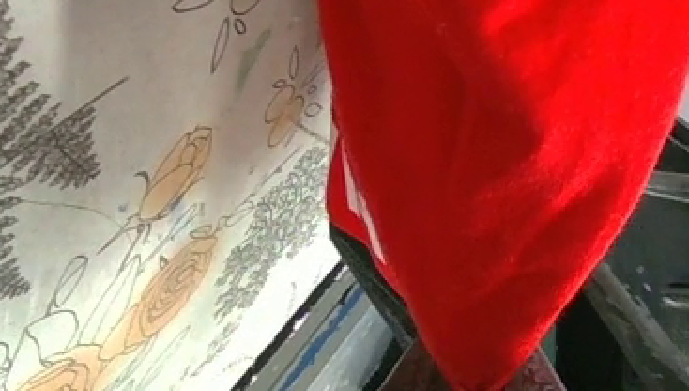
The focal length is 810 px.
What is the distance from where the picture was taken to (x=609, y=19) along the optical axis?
0.102m

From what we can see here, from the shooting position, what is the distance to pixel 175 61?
0.124 metres

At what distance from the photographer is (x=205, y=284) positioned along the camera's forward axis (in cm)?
19.6

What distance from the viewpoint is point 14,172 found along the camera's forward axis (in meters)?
0.105

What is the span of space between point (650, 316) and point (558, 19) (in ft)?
0.260

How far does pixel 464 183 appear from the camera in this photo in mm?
104

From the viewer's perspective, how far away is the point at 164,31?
0.382ft

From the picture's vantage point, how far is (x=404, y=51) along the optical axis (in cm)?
10.3

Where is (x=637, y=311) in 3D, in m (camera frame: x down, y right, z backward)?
(0.023, 0.058, -0.151)

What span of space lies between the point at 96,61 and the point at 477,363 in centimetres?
6.3

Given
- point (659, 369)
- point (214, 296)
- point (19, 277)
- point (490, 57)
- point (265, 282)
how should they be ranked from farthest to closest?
1. point (265, 282)
2. point (214, 296)
3. point (659, 369)
4. point (19, 277)
5. point (490, 57)

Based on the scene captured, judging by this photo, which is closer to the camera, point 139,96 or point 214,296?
point 139,96

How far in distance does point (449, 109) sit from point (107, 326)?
0.088 m

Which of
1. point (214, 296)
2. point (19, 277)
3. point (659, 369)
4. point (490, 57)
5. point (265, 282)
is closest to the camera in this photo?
point (490, 57)

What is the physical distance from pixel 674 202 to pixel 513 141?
7.9cm

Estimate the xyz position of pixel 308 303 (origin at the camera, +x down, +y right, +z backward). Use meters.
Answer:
(0.044, -0.013, -0.330)

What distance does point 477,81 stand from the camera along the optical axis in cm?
9.9

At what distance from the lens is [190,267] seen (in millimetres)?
182

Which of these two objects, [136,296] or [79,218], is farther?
[136,296]

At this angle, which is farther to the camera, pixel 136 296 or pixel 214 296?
pixel 214 296

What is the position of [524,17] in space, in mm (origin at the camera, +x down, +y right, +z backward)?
(-22, 22, -98)

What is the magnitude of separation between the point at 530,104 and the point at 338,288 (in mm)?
269
